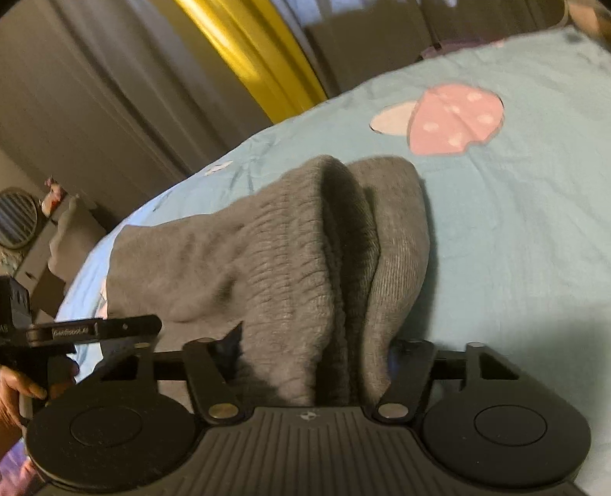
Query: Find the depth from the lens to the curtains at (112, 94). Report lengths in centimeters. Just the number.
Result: 93.3
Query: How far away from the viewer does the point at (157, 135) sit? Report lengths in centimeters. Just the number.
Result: 110.3
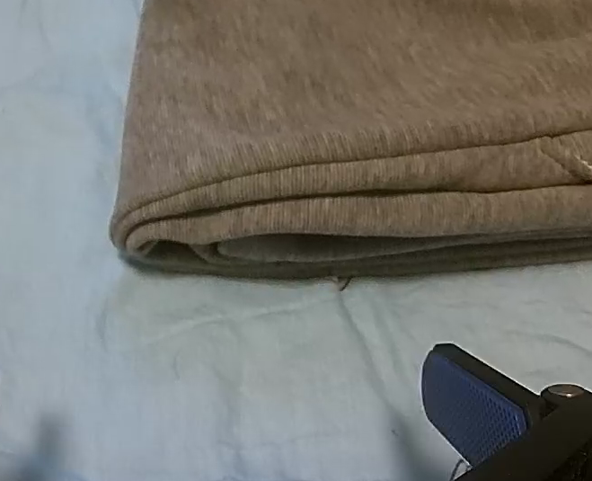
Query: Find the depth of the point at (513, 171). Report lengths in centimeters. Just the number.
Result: 22.2
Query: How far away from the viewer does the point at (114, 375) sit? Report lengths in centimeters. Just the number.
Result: 20.7
